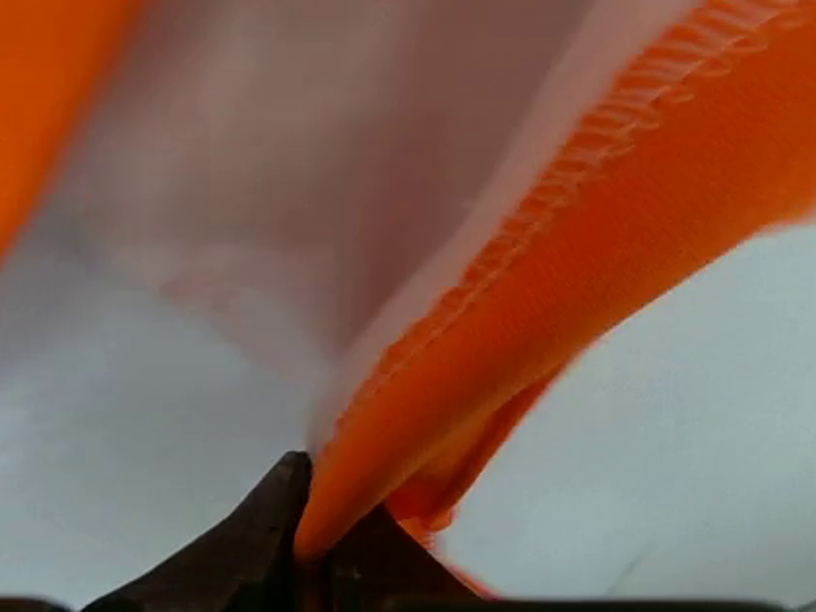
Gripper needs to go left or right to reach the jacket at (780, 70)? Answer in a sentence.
In the photo, the jacket at (780, 70) is found to the right of the gripper.
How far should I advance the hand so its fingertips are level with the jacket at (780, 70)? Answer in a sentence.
Ignoring sideways offset, the jacket at (780, 70) is ahead of the fingertips along the gripper's axis by 0.027 metres.
